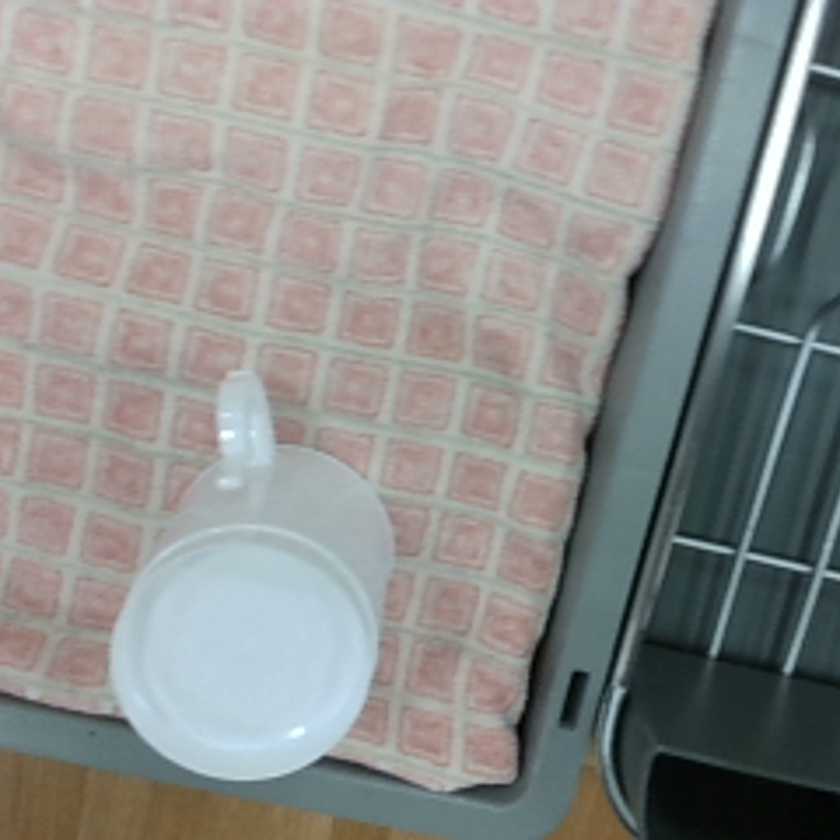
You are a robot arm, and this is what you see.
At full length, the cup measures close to 0.101 meters.
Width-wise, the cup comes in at 0.060 meters.
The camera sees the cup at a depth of 0.276 meters.
